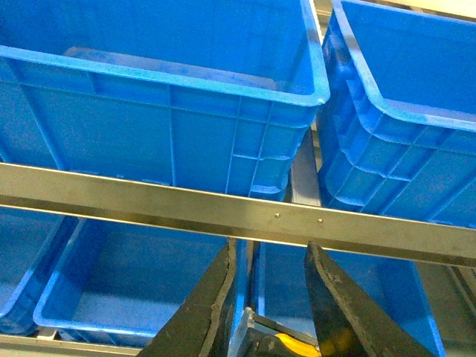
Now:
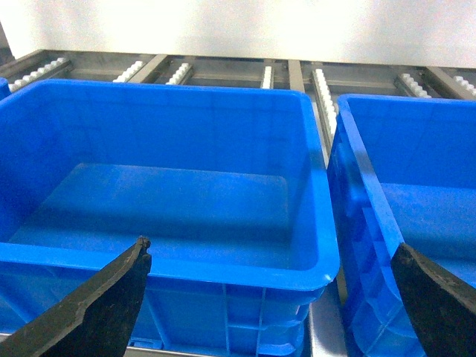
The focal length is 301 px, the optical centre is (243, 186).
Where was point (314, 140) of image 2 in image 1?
[311, 23]
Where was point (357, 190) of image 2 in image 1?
[343, 66]
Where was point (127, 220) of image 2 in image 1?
hidden
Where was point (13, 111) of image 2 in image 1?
out of view
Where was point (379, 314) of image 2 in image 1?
[351, 157]
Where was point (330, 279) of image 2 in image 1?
[323, 102]
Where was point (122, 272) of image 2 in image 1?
on the gripper
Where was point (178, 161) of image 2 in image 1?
[173, 53]
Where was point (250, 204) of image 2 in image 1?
hidden
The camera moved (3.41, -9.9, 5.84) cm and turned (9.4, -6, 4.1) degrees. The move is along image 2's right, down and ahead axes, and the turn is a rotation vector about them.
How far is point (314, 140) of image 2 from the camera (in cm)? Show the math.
Match in image 1: (311, 23)
Lens distortion: small
With the camera's turn undone = (311, 23) rotated by (-9.4, 6, -4.1) degrees = (329, 74)
Shift in y = 74 - 140 = -66 px
Pixels from centre = 74 - 186 = -112 px
Depth = (focal length × move down - pixels from centre × move ahead) / shift = (301 × (-9.9) - (-112) × 5.84) / (-66) = (-2979.9 - (-654.08)) / (-66) = -2325.82 / (-66) = 35.2 cm
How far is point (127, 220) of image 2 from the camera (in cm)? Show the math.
Match in image 1: hidden, so can't triangulate
Depth by eye ≈ 46.3 cm
